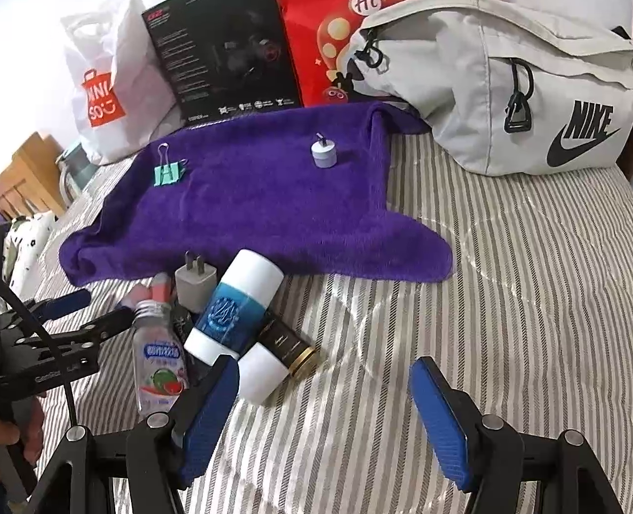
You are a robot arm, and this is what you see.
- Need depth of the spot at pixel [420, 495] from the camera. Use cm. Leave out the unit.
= 12.3
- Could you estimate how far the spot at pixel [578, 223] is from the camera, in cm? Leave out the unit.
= 21.1
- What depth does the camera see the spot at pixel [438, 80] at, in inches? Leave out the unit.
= 9.0
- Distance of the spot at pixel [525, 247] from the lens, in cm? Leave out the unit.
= 20.8
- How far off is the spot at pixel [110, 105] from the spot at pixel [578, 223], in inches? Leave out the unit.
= 24.8
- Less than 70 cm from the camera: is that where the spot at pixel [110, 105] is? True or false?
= true
